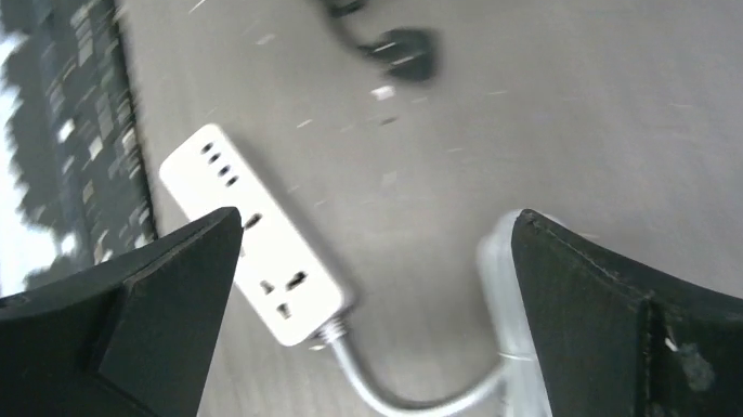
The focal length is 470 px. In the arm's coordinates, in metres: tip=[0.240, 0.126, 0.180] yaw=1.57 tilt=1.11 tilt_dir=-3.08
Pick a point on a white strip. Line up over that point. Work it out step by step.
White strip: pixel (25, 240)
Where the gripper would land: (407, 247)
Error right in the picture ≈ -0.296 m
Error up in the picture ≈ 0.008 m
Picture right, in the arm's axes = (cos(yaw), sin(yaw)) = (cos(1.57), sin(1.57)) = (0.001, 1.000)
Picture up, in the arm's axes = (-sin(yaw), cos(yaw)) = (-1.000, 0.001)
Move = error right * picture right + error up * picture up = -0.296 * (0.001, 1.000) + 0.008 * (-1.000, 0.001) = (-0.008, -0.296) m
Goal = tip + move = (0.240, 0.126) + (-0.008, -0.296) = (0.232, -0.170) m
Length of the move = sqrt((-0.008)^2 + (-0.296)^2) = 0.296 m
Lined up already (within 0.02 m)? 0.296 >= 0.02, so no
